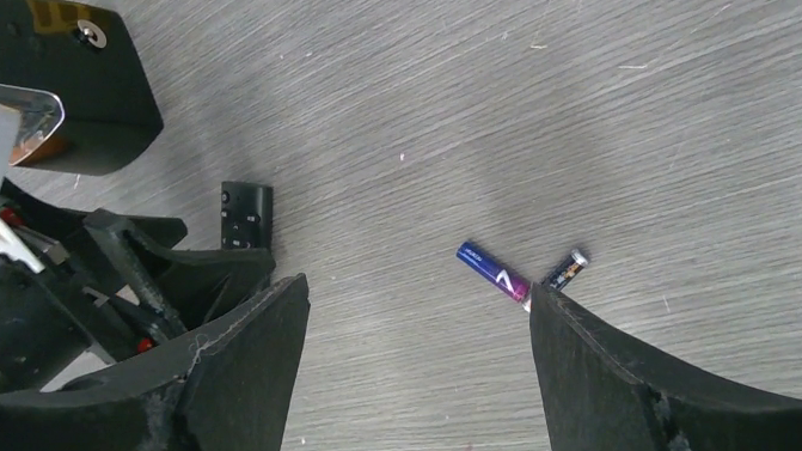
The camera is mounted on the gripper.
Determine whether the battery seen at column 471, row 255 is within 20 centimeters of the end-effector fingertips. Yep
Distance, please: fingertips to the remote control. 22.7 centimeters
